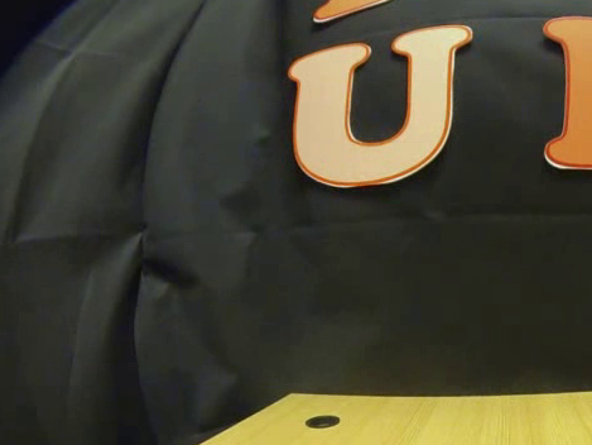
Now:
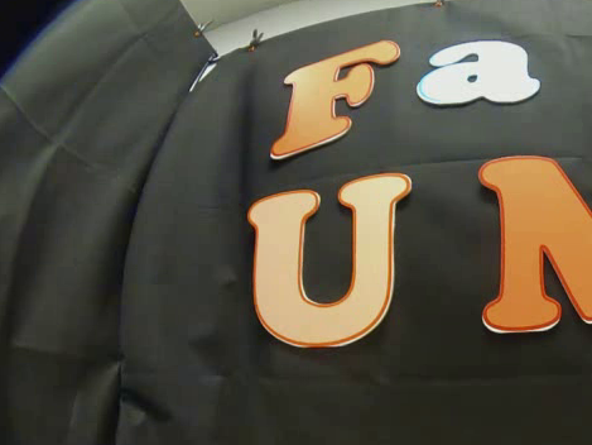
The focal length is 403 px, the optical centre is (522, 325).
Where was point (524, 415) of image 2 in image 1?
[588, 258]
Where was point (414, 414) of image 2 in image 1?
[473, 255]
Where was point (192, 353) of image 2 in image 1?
[215, 213]
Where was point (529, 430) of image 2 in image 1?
out of view
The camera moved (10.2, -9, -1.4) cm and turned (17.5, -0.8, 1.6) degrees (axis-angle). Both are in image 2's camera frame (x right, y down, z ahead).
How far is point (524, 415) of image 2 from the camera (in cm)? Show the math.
In image 1: (588, 258)
Lens distortion: too large to triangulate
Estimated depth ≈ 60.8 cm
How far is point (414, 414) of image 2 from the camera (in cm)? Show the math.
In image 1: (473, 255)
Lens distortion: too large to triangulate
Estimated depth ≈ 59.0 cm
